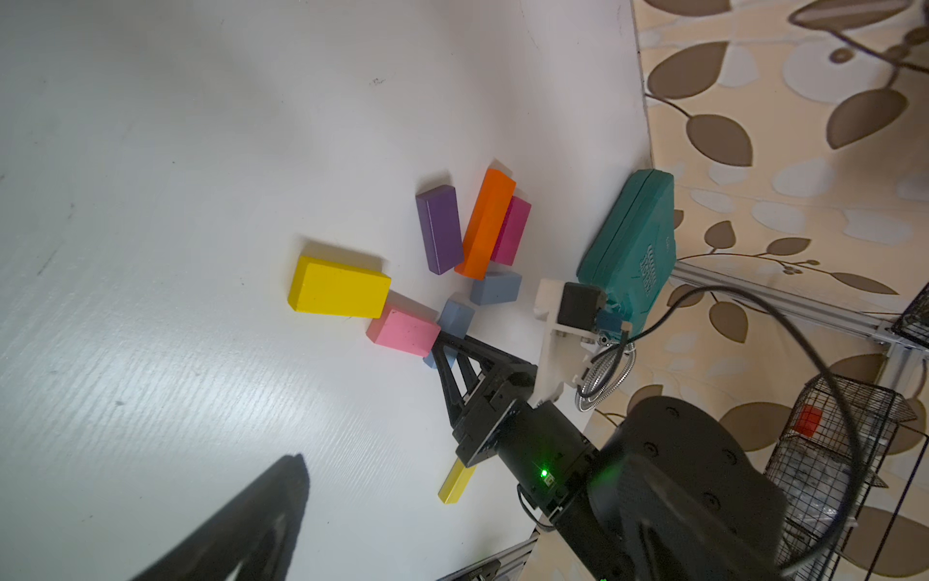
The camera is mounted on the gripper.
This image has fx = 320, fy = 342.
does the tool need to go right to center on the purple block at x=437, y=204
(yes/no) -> No
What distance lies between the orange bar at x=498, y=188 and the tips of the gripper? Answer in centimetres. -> ~22.7 cm
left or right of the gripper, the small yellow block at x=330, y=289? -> Left
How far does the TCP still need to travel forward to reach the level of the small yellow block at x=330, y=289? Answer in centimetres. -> ~11.9 cm
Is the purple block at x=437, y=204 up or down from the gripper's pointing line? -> Up
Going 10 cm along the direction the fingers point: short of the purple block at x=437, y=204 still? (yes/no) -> Yes
